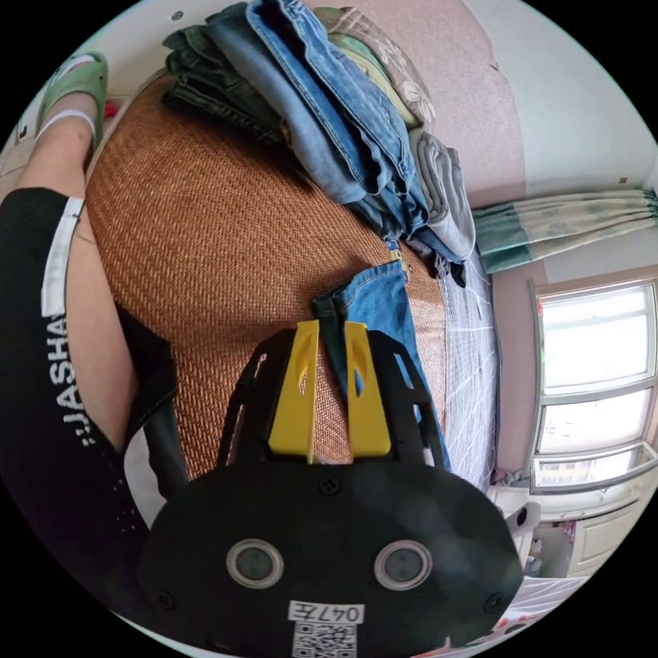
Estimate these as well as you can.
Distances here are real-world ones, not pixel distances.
Distance between the spot at pixel x=358, y=220 and the spot at pixel x=293, y=273 please

About 33.7 centimetres.

The spot at pixel x=293, y=273 and the spot at pixel x=323, y=232: which of them is farther from the lens?

The spot at pixel x=323, y=232.

Taking depth into account, what's the distance between the spot at pixel x=473, y=184 and the spot at pixel x=323, y=232?

About 354.8 centimetres.

How do the spot at pixel x=181, y=194 and the spot at pixel x=433, y=260 compare, which is closer to the camera?

The spot at pixel x=181, y=194.

Where along the depth axis is the spot at pixel x=358, y=220, counting from the camera?

About 59.8 centimetres.

